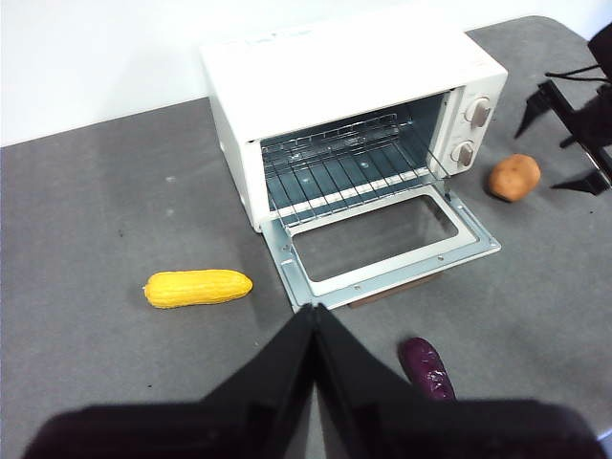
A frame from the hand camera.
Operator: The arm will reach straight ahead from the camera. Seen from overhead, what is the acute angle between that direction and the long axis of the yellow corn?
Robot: Roughly 83 deg
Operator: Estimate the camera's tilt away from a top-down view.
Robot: Roughly 37 deg
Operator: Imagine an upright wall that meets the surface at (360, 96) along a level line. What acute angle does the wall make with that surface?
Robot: Roughly 89 deg
